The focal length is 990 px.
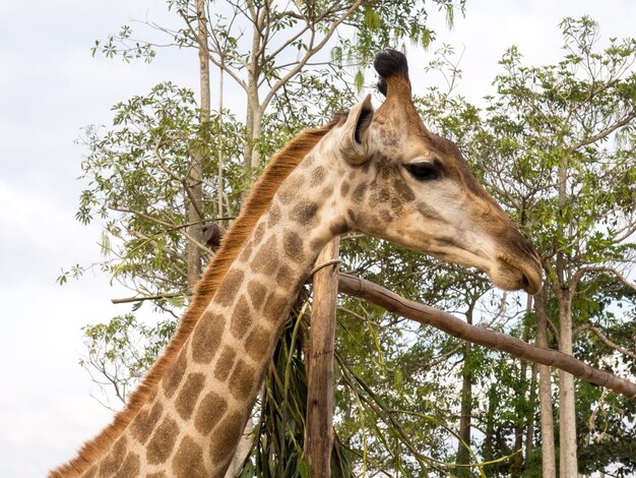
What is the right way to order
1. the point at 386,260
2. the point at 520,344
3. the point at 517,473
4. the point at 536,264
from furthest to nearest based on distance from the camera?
the point at 517,473 → the point at 386,260 → the point at 520,344 → the point at 536,264

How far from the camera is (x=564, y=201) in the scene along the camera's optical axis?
60.8 ft

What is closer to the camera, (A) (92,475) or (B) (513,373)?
(A) (92,475)

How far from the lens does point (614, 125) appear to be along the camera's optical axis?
19.1 meters

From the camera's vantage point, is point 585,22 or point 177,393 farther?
point 585,22

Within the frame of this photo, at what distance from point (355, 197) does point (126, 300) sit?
1.68 m

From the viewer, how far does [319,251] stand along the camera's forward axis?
319 cm

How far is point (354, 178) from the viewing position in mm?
3156

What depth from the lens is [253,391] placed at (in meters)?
3.10

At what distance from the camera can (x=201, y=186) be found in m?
16.3

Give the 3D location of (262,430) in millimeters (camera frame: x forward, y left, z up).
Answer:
(4652, 261, -902)

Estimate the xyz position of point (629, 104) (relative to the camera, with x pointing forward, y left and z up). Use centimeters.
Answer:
(1895, -598, 258)

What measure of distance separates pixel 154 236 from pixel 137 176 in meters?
11.1

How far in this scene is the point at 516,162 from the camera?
18578 millimetres

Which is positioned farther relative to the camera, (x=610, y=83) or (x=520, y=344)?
(x=610, y=83)

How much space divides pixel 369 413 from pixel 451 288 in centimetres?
1615

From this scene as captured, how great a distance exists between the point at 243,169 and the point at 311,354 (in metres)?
10.7

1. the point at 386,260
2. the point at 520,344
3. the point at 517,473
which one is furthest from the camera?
the point at 517,473

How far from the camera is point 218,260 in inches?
132

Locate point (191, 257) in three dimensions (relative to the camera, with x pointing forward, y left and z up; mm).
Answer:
(15484, 1984, -295)

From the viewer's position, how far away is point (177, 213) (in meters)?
16.2

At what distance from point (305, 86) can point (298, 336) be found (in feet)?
44.1

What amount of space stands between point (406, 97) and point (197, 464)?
138 cm
